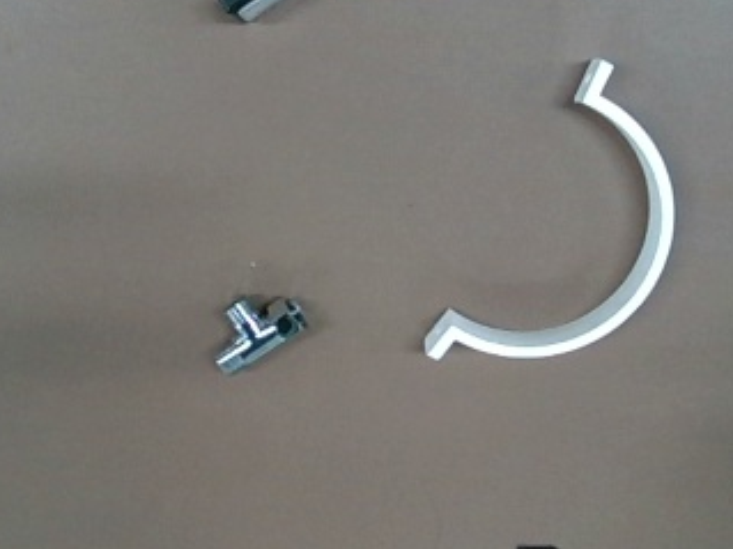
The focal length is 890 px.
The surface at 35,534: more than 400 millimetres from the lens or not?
yes
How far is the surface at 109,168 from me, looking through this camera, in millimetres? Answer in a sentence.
Measured from the camera, the surface at 109,168 is 520 millimetres away.
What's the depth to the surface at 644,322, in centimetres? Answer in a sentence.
Looking through the camera, the surface at 644,322 is about 54.3 centimetres away.
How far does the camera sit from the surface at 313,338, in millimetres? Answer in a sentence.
The surface at 313,338 sits 546 millimetres from the camera.
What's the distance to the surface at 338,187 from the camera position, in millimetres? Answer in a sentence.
In this image, the depth of the surface at 338,187 is roughly 523 millimetres.
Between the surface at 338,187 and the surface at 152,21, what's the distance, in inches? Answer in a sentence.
The 3D distance between the surface at 338,187 and the surface at 152,21 comes to 5.6 inches.
